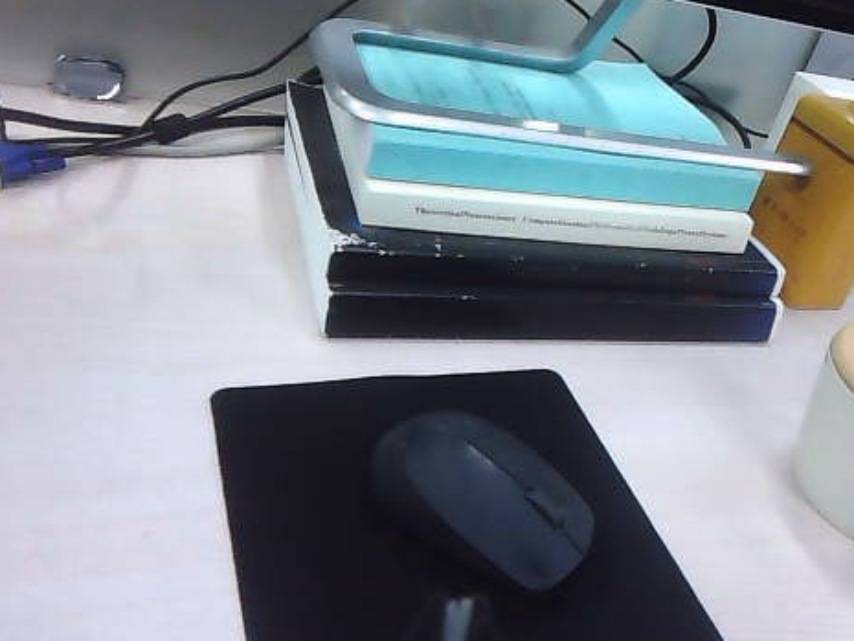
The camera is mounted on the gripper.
The breadth of the mouse is about 5.5 cm.
In real life, the mouse is about 9.4 cm long.
Between the teal book and the mouse, the greater distance from the camera belongs to the teal book.
